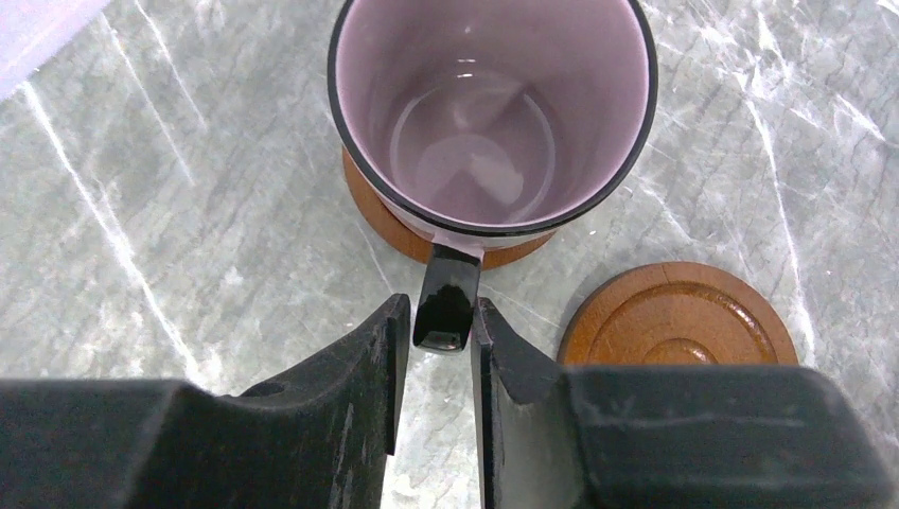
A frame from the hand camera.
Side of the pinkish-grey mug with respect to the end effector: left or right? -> right
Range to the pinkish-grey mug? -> around 7.3 inches
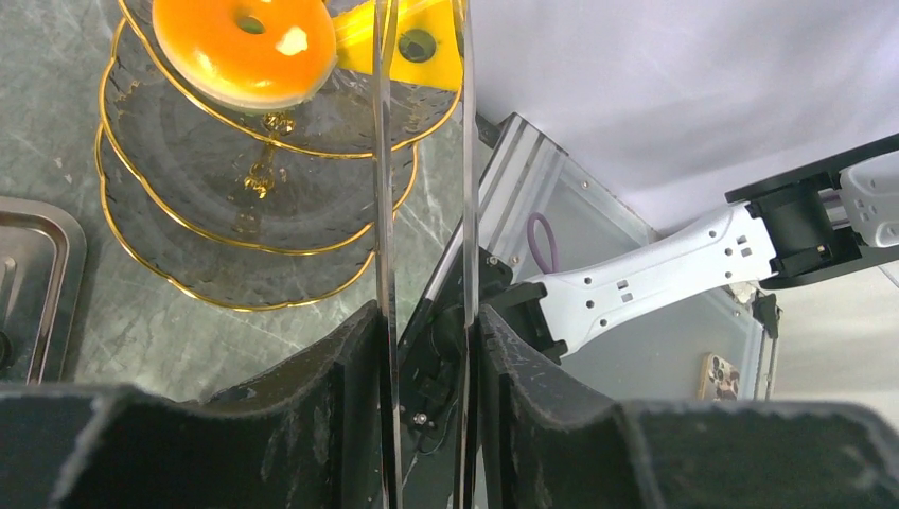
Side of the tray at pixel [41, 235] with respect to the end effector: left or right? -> left
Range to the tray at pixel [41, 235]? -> around 13.4 inches
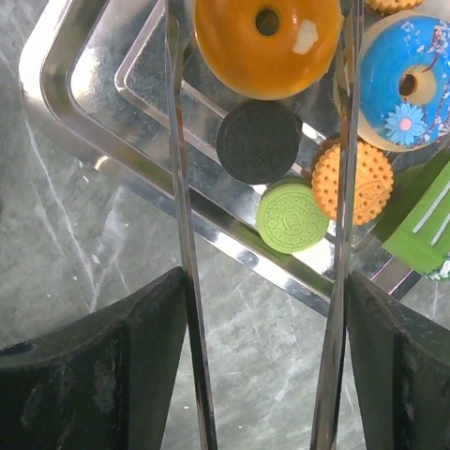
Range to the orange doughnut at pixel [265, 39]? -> around 7.5 inches
